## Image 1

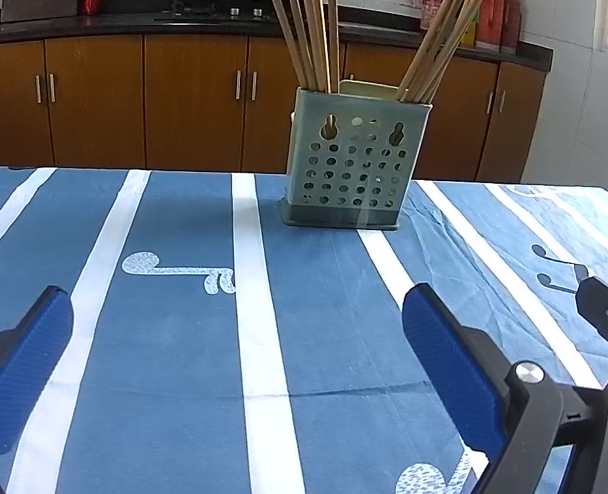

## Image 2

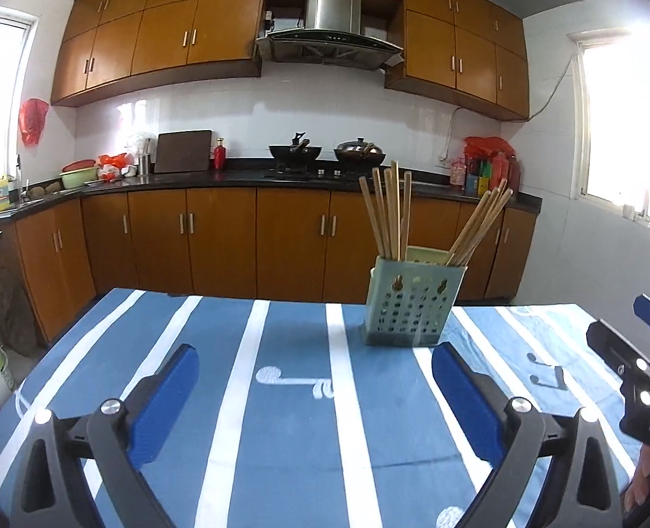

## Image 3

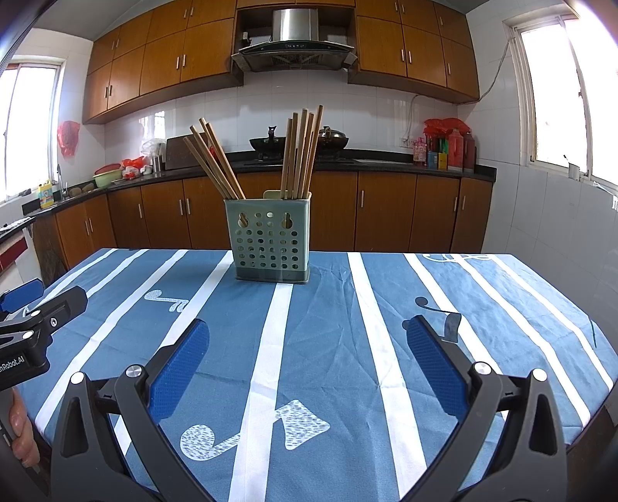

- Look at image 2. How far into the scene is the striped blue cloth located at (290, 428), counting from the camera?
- 272 mm
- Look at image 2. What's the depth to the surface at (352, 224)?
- 1537 mm
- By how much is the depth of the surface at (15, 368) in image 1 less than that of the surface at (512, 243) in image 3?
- 1234 mm
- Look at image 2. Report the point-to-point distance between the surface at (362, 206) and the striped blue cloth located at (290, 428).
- 1351 mm
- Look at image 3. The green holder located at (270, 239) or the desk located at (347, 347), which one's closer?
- the desk
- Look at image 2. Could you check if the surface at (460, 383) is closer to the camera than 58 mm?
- no
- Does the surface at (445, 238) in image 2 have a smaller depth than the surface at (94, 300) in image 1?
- no
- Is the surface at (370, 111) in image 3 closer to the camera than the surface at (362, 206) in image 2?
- no
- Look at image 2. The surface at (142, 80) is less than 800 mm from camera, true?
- no
